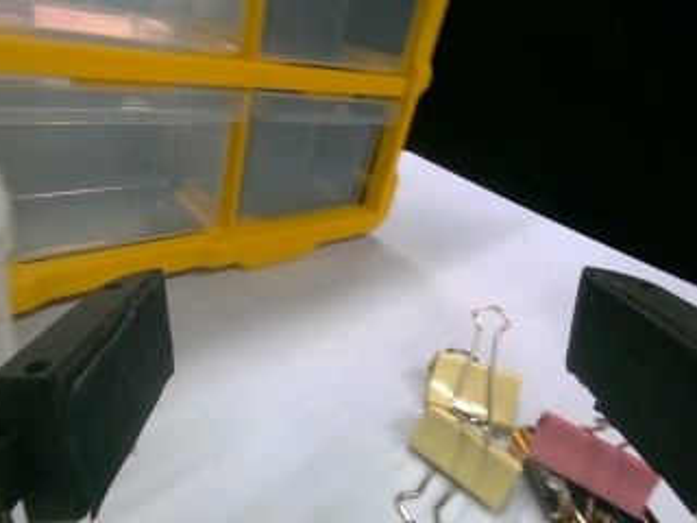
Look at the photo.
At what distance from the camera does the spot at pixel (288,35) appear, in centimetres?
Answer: 24.1
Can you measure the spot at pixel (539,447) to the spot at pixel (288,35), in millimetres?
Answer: 223
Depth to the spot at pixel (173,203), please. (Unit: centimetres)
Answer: 24.5
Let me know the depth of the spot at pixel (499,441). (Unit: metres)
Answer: 0.219
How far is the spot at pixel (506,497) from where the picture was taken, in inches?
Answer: 7.6
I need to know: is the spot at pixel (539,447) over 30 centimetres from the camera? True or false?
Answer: false
